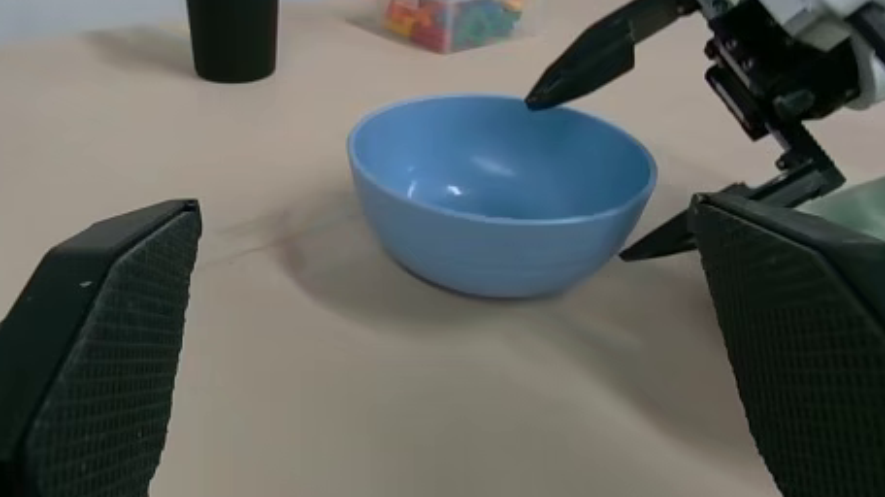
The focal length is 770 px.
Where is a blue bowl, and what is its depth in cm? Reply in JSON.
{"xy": [499, 198], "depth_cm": 39.2}
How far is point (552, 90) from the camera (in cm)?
36.3
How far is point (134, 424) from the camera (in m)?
0.077
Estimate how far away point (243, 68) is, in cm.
58.9
